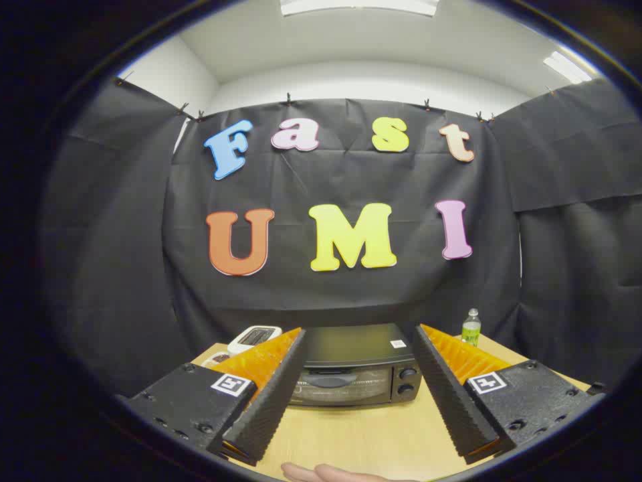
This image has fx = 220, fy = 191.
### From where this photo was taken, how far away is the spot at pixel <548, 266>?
Roughly 579 millimetres.

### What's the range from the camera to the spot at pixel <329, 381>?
Roughly 313 millimetres.

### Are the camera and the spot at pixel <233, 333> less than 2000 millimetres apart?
Yes.

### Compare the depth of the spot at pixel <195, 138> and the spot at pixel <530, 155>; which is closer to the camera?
The spot at pixel <530, 155>.

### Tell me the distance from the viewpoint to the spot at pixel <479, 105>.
Roughly 1022 millimetres.

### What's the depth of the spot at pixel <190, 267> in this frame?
Roughly 860 millimetres.

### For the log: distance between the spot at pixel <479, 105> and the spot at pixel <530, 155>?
Roughly 765 millimetres.

